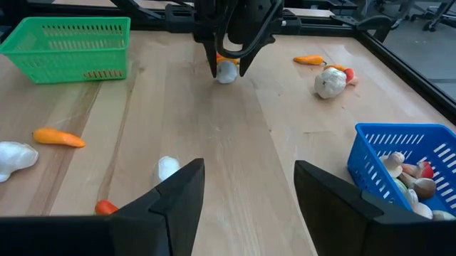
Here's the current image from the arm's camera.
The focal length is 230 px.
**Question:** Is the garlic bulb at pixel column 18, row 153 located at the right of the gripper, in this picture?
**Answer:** no

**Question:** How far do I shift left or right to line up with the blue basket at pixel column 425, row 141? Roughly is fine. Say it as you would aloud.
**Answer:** right nine inches

